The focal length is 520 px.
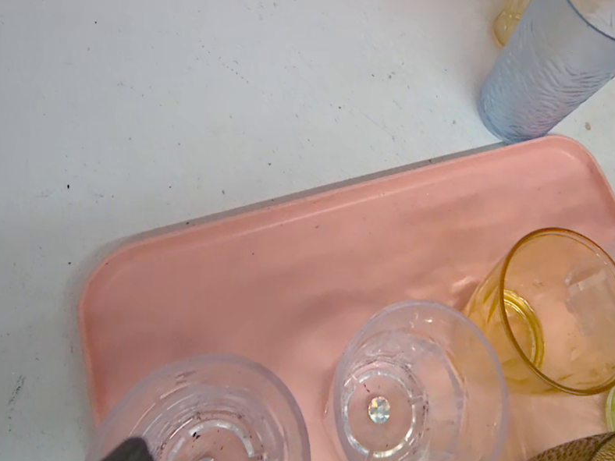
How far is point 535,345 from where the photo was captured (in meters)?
0.345

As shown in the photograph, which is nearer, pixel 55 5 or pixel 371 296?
pixel 371 296

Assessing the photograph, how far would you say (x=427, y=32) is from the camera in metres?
0.436

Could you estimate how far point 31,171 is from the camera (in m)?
0.351

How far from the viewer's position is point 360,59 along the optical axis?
41.5 centimetres

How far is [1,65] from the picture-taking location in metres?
0.374

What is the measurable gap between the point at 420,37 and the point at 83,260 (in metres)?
0.297

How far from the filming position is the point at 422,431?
31.8 cm

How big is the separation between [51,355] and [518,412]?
27.4 cm

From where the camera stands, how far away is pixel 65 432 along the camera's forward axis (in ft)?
1.009

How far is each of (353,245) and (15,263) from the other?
0.632ft

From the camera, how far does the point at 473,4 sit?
0.457 meters

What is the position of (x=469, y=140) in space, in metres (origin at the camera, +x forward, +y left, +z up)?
(0.404, -0.132, 0.069)

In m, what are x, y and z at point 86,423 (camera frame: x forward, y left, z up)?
(0.310, 0.109, -0.091)

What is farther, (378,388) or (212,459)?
(378,388)

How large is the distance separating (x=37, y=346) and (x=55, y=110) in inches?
5.48

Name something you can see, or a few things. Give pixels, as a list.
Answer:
- tall blue-grey glass [572, 44]

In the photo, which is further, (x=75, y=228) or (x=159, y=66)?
(x=159, y=66)
